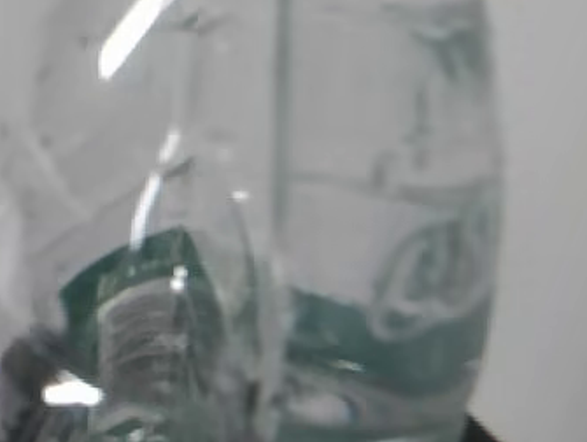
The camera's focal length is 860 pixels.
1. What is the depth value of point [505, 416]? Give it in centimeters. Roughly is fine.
30 cm.
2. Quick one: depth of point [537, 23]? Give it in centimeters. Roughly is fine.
27 cm.
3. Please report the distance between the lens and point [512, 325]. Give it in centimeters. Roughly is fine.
30 cm.
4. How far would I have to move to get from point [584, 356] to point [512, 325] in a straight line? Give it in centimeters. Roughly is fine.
4 cm.
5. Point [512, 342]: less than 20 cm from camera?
No.
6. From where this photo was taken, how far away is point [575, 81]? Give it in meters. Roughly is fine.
0.25 m.
